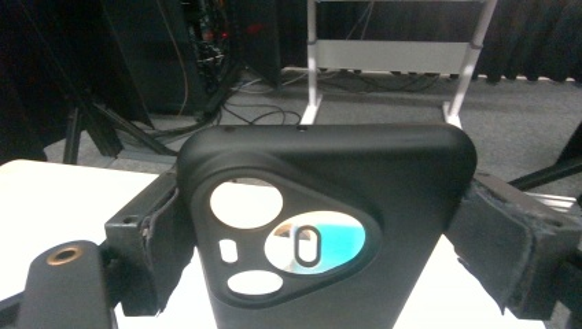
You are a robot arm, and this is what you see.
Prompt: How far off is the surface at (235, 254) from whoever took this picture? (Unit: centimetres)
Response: 8.6

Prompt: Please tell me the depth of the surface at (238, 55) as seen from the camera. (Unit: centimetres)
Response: 197.0

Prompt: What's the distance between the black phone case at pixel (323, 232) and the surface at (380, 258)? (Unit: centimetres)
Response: 2.1

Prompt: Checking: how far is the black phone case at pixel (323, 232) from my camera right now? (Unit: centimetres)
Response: 8.4

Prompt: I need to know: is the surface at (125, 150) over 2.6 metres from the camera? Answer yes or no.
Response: No

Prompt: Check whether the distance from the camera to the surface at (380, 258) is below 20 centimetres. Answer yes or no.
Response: Yes

